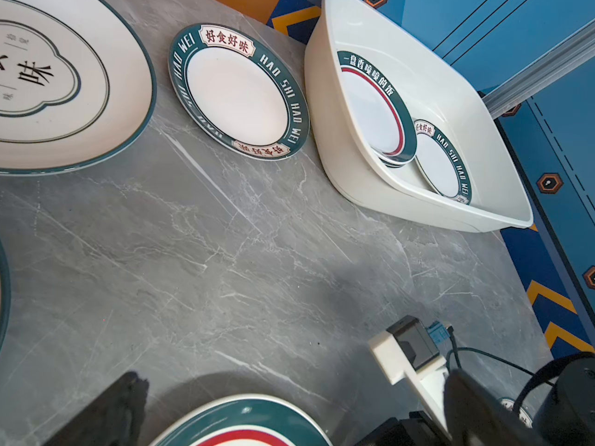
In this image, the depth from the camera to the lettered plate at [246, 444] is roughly 0.237m.
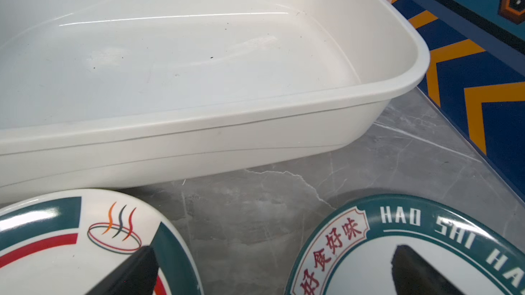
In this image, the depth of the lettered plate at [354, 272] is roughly 0.161m.
